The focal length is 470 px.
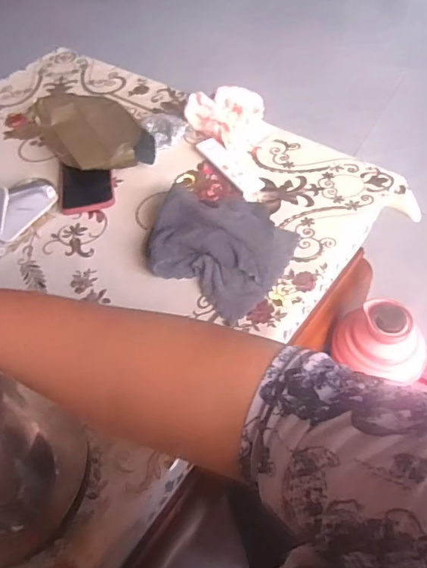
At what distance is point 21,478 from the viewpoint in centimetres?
40.9

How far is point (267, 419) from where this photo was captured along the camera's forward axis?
11.15 inches

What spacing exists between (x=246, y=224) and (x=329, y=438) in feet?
1.299

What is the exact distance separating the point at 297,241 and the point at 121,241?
0.242m

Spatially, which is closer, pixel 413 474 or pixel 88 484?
pixel 413 474

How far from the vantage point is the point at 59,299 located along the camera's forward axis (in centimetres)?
32.1

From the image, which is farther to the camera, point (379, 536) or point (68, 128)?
point (68, 128)

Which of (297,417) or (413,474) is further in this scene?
(297,417)

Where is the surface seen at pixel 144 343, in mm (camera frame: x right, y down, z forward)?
(-44, 38, 306)

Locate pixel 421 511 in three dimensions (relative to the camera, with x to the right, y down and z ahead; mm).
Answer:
(85, 93, 194)

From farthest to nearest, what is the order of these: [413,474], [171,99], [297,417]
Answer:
[171,99]
[297,417]
[413,474]

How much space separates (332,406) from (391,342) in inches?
18.98

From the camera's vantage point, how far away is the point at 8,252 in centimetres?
64.2

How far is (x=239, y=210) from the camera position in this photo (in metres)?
0.628

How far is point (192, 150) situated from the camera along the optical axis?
0.747 m

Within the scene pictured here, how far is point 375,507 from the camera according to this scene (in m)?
0.212

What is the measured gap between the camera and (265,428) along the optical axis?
283 millimetres

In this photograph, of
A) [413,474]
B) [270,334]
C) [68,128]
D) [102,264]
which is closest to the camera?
[413,474]

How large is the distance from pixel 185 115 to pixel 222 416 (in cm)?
58.2

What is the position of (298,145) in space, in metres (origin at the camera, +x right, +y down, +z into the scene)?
(0.137, -0.226, 0.744)

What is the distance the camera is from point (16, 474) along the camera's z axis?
1.330 ft

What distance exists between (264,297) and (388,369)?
260 mm

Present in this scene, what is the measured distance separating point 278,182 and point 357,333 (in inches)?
10.71
